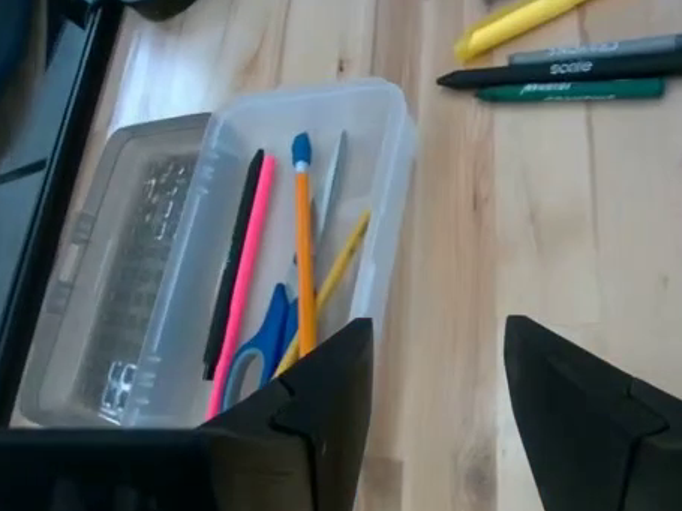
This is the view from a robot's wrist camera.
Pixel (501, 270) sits 0.214 m from the camera.
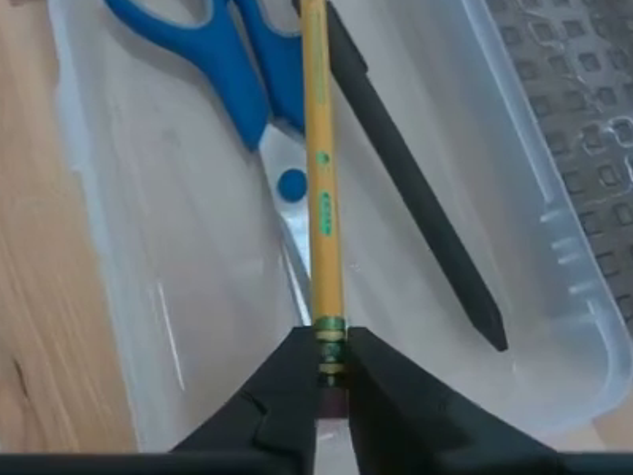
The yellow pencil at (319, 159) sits 0.123 m from the camera.
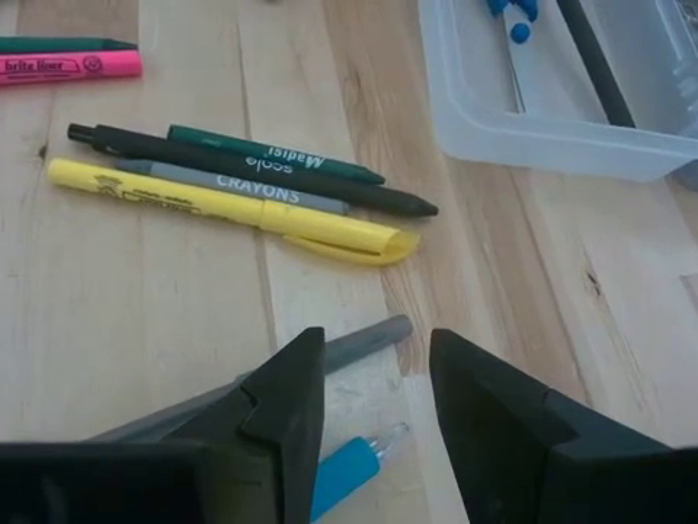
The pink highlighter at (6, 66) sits 0.169 m from the camera.
